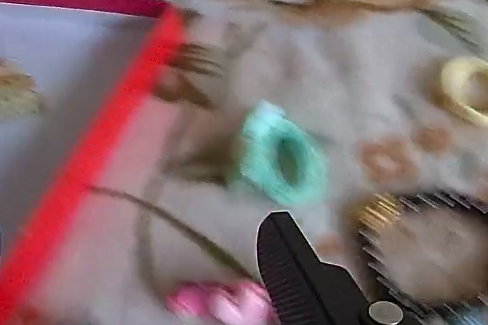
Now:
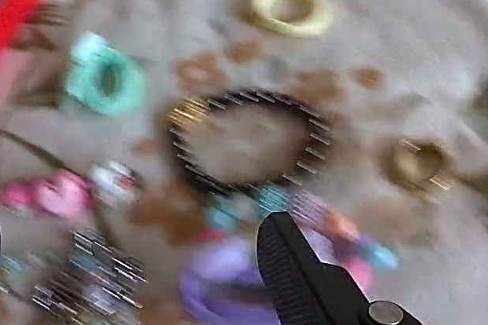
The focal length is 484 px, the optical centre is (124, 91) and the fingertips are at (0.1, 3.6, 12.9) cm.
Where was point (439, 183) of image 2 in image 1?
out of view
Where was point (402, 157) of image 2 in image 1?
out of view
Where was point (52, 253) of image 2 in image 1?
out of view
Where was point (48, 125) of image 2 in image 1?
[211, 206]
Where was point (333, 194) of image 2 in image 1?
out of view
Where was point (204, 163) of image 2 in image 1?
[396, 275]
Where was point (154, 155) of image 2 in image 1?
[342, 260]
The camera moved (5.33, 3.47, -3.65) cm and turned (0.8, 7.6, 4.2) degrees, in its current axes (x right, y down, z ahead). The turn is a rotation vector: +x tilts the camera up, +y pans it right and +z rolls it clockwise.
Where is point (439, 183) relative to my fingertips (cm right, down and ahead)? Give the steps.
Match in image 1: out of view, so can't triangulate
Depth by eye: about 15.3 cm
Right of the camera: about 12.0 cm
Down from the camera: about 3.5 cm
Offset = (right, down, depth) - fingertips = (12.0, 3.5, 15.3) - (0.1, 3.6, 12.9) = (11.9, -0.1, 2.4) cm
If I closed now, would that point be between the fingertips? no
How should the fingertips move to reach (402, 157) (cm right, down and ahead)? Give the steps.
Match in image 1: out of view, so can't triangulate
Depth by eye: about 16.6 cm
Right of the camera: about 10.9 cm
Down from the camera: about 2.6 cm
Offset = (right, down, depth) - fingertips = (10.9, 2.6, 16.6) - (0.1, 3.6, 12.9) = (10.8, -1.0, 3.7) cm
If I closed now, would that point be between the fingertips? no
